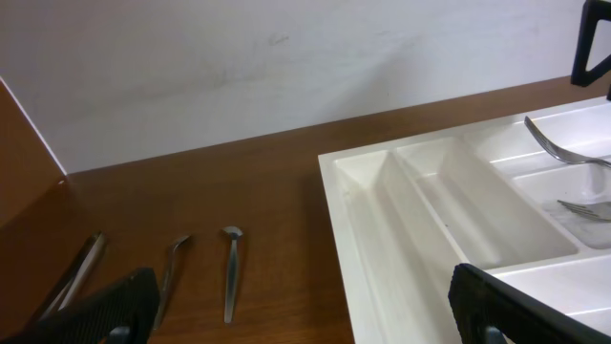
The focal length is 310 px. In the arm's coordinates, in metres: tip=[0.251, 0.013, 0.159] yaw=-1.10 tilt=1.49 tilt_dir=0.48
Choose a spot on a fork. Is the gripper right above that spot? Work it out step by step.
Fork: at (567, 157)
Spot straight below the gripper: below the image
Offset right in the image ~ 0.303 m
Offset up in the image ~ 0.276 m
Image right, in the arm's axes = (cos(yaw), sin(yaw)) = (cos(-1.10), sin(-1.10)) = (0.454, -0.891)
Image up, in the arm's axes = (-sin(yaw), cos(yaw)) = (0.891, 0.454)
Move = offset right * image right + offset up * image up = 0.303 * (0.454, -0.891) + 0.276 * (0.891, 0.454) = (0.383, -0.145) m
Target = tip + move = (0.251, 0.013) + (0.383, -0.145) = (0.634, -0.132) m
Length of the move = sqrt(0.383**2 + (-0.145)**2) = 0.410 m
Lined up (within 0.02 m)? 0.410 >= 0.02, so no
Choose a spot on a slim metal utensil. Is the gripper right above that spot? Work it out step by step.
Slim metal utensil: at (232, 229)
Spot straight below the gripper: below the image
Offset right in the image ~ -0.128 m
Offset up in the image ~ 0.236 m
Image right, in the arm's axes = (cos(yaw), sin(yaw)) = (cos(-1.10), sin(-1.10)) = (0.454, -0.891)
Image up, in the arm's axes = (-sin(yaw), cos(yaw)) = (0.891, 0.454)
Move = offset right * image right + offset up * image up = -0.128 * (0.454, -0.891) + 0.236 * (0.891, 0.454) = (0.152, 0.221) m
Target = tip + move = (0.251, 0.013) + (0.152, 0.221) = (0.403, 0.234) m
Length of the move = sqrt(0.152**2 + 0.221**2) = 0.268 m
Lined up (within 0.02 m)? 0.268 >= 0.02, so no
